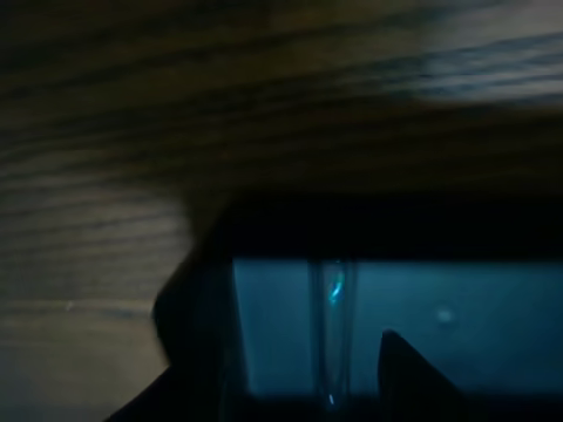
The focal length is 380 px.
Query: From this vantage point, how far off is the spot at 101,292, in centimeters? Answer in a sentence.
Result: The camera sees the spot at 101,292 at a depth of 14.6 centimeters.
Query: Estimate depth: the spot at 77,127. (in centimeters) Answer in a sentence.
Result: From where the picture was taken, the spot at 77,127 is about 11.1 centimeters away.
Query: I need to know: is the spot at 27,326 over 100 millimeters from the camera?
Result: Yes.
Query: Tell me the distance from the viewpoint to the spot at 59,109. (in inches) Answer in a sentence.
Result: Along the camera's viewing axis, the spot at 59,109 is 4.3 inches out.
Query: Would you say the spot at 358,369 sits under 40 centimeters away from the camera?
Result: Yes.
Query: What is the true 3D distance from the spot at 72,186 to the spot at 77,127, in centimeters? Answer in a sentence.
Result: The segment joining the spot at 72,186 and the spot at 77,127 has a length of 2.1 centimeters.
